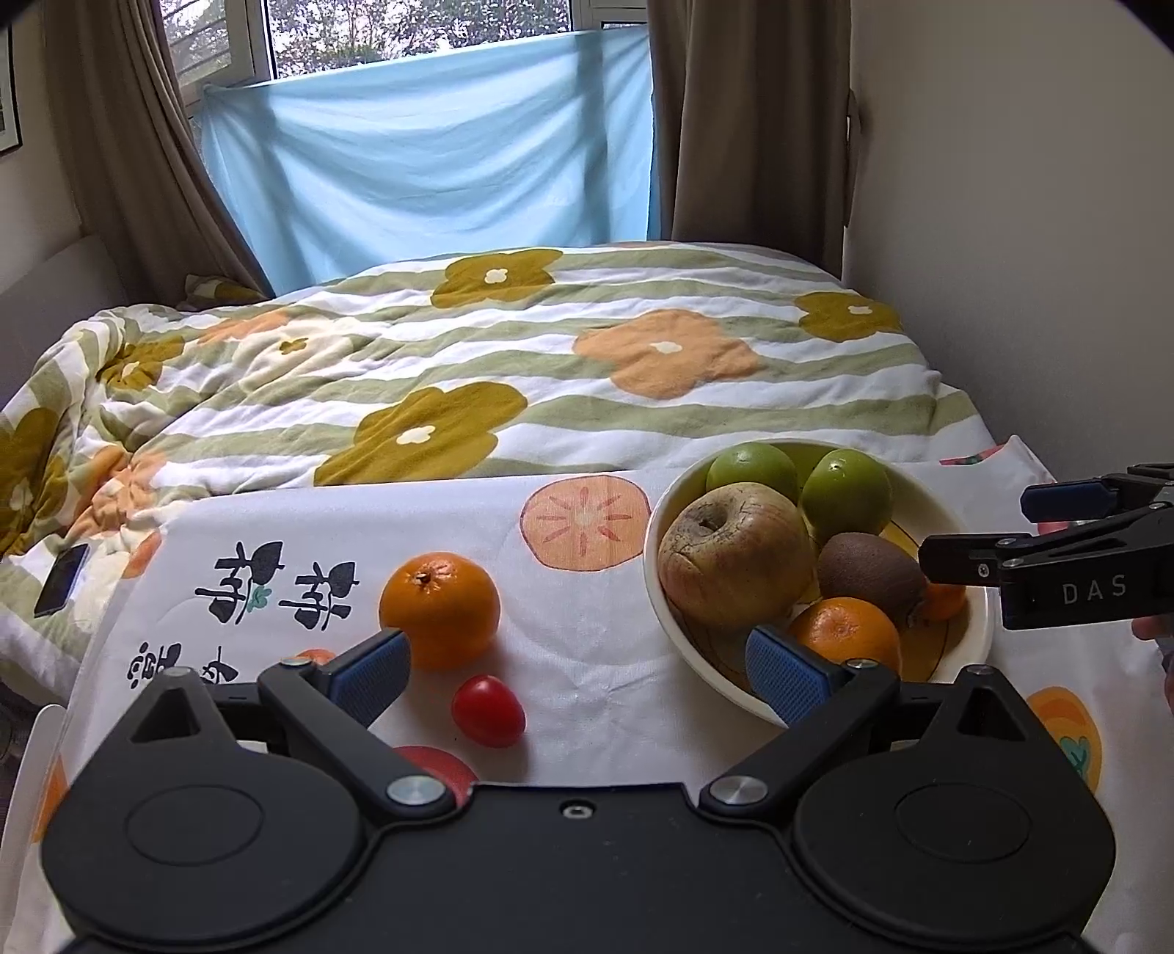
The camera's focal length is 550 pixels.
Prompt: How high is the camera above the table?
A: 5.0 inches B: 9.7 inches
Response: B: 9.7 inches

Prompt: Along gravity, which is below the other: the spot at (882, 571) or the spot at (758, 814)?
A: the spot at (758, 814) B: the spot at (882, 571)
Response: B: the spot at (882, 571)

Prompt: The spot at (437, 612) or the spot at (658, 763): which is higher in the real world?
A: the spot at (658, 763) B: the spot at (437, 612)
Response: B: the spot at (437, 612)

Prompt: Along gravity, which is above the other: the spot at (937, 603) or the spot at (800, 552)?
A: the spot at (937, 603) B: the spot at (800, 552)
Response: B: the spot at (800, 552)

